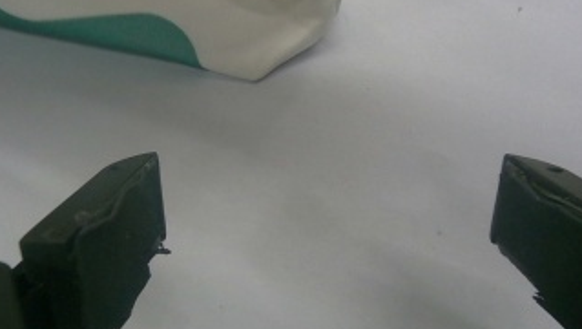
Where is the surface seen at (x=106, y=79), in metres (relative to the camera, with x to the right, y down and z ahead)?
(-0.082, -0.038, 0.175)

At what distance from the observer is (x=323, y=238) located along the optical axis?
0.446ft

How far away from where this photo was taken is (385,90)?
169 mm

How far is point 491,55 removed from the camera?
17.9 centimetres

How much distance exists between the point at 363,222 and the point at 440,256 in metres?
0.03

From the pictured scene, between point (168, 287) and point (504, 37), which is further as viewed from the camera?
point (504, 37)

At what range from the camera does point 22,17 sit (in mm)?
176

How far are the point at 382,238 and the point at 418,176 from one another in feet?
0.10

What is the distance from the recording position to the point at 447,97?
0.17 m

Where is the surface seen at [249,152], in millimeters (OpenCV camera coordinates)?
(-16, -5, 154)

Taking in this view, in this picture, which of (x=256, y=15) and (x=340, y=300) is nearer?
(x=340, y=300)

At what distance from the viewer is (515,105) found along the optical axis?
6.44 inches

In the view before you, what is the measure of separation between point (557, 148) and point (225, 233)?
130 mm

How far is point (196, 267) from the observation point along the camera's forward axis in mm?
132

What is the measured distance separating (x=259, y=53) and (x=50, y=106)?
9.2 cm

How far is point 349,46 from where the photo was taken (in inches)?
7.21

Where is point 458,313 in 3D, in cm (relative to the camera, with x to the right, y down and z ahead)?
(5.2, 4.6, 12.3)

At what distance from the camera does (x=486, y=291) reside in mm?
126

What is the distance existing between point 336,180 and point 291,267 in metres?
0.04

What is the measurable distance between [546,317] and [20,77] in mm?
225

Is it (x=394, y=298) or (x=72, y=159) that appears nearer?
(x=394, y=298)
